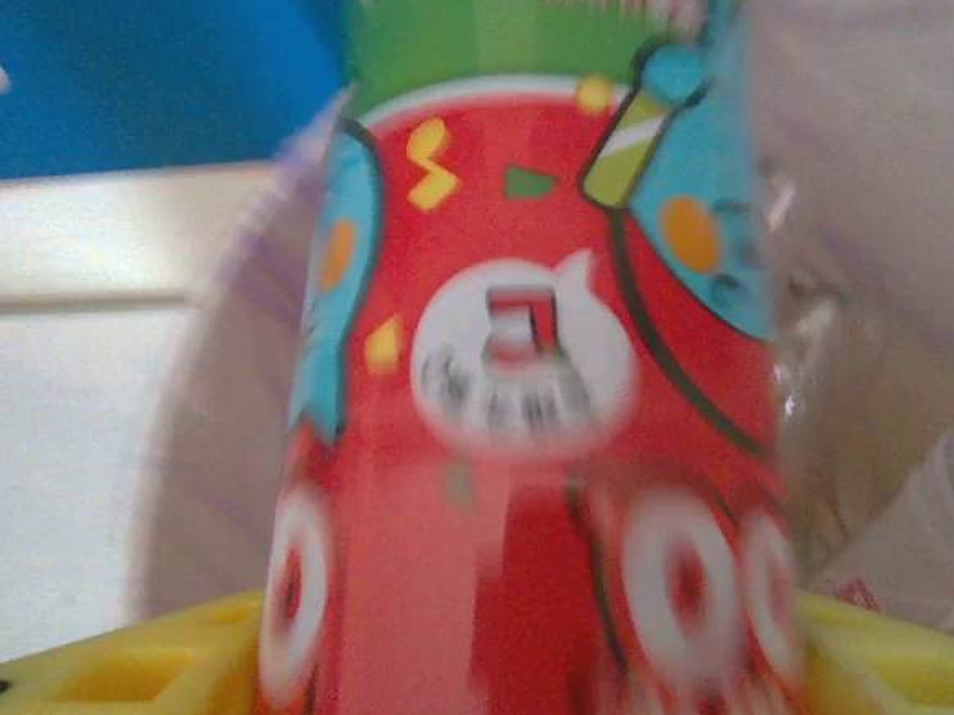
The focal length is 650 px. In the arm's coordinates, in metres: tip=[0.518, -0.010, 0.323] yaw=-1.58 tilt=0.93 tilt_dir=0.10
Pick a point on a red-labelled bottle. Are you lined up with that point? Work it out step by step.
Red-labelled bottle: at (526, 484)
Spot straight below the gripper: (530, 615)
Gap right in the picture ≈ 0.005 m
Gap up in the picture ≈ 0.008 m
Picture right, in the arm's axes = (cos(yaw), sin(yaw)) = (cos(-1.58), sin(-1.58)) = (-0.009, -1.000)
Picture up, in the arm's axes = (-sin(yaw), cos(yaw)) = (1.000, -0.009)
Move = gap right × picture right + gap up × picture up = 0.005 × (-0.009, -1.000) + 0.008 × (1.000, -0.009) = (0.008, -0.005) m
New position = tip + move = (0.518, -0.010) + (0.008, -0.005) = (0.526, -0.015) m
Length of the move = √(0.008² + (-0.005)²) = 0.009 m
Lined up (within 0.02 m)? 0.009 < 0.02, so yes
